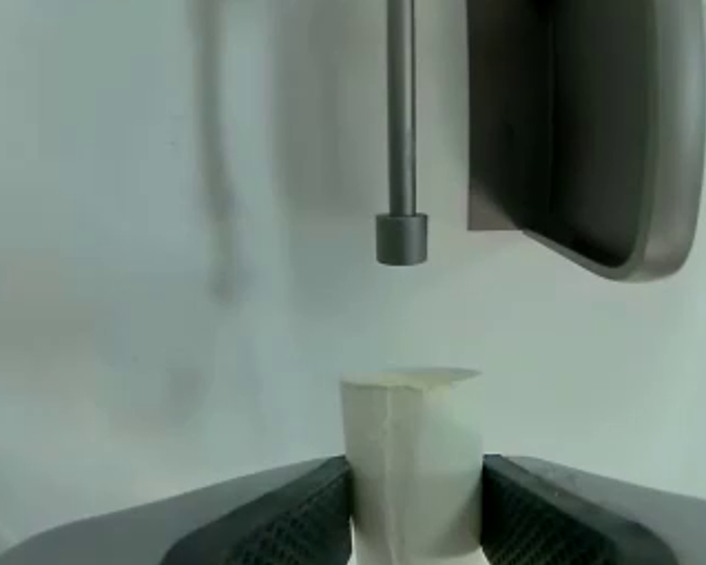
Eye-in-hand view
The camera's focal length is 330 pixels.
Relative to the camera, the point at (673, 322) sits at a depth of 17.9 centimetres.
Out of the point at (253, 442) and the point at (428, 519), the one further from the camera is the point at (253, 442).
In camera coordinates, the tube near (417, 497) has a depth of 9.1 centimetres.
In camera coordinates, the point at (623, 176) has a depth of 8.6 centimetres.
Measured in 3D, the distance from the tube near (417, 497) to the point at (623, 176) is 12.4 centimetres.
